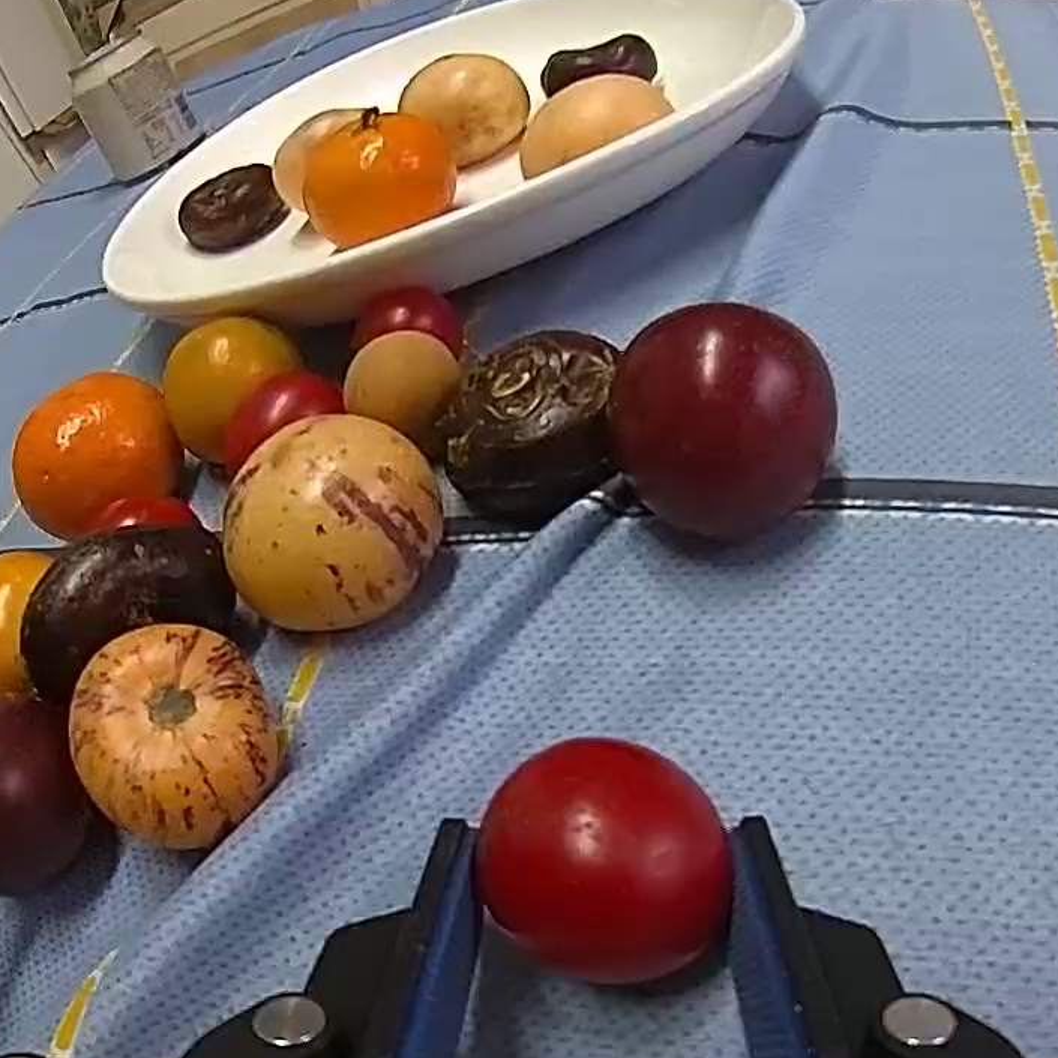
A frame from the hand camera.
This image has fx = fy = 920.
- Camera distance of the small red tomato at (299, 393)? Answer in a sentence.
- The small red tomato at (299, 393) sits 196 mm from the camera.
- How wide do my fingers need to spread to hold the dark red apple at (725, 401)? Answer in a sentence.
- To fit around the dark red apple at (725, 401), the fingers should spread 39 mm.
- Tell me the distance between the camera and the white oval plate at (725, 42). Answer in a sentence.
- Seen from the camera, the white oval plate at (725, 42) lies at a depth of 288 mm.
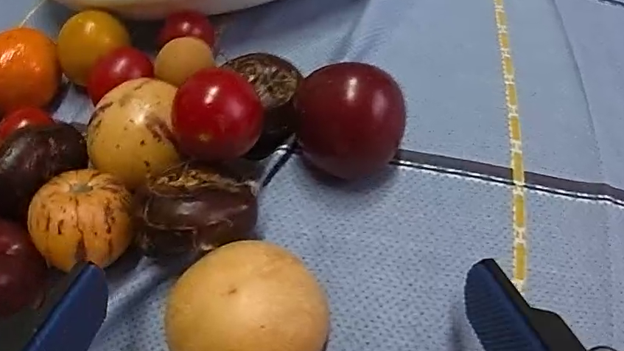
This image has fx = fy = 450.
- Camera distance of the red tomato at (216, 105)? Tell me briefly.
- The red tomato at (216, 105) sits 141 mm from the camera.
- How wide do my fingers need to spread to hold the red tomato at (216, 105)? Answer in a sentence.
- To fit around the red tomato at (216, 105), the fingers should spread 30 mm.
